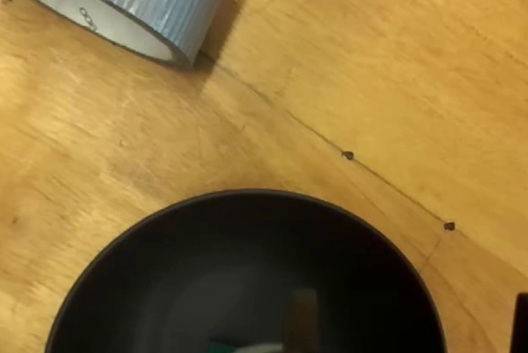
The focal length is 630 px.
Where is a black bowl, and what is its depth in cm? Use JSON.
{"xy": [258, 232], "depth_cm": 30.4}
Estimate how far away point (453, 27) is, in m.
0.339
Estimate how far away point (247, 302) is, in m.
0.325
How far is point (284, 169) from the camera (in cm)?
32.9
